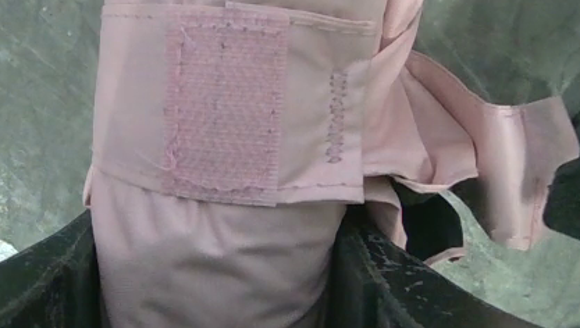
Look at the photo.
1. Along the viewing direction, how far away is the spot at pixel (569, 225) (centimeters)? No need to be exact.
The spot at pixel (569, 225) appears at a camera distance of 11 centimeters.
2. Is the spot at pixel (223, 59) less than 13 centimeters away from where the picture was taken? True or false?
true
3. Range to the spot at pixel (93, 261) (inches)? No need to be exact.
Looking through the camera, the spot at pixel (93, 261) is about 4 inches away.
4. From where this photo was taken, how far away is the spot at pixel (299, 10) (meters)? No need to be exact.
The camera is separated from the spot at pixel (299, 10) by 0.09 meters.
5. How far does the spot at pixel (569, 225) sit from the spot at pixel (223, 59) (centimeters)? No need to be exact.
The straight-line distance between the spot at pixel (223, 59) and the spot at pixel (569, 225) is 7 centimeters.
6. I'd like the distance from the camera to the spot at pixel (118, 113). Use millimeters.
The range from the camera to the spot at pixel (118, 113) is 94 millimeters.
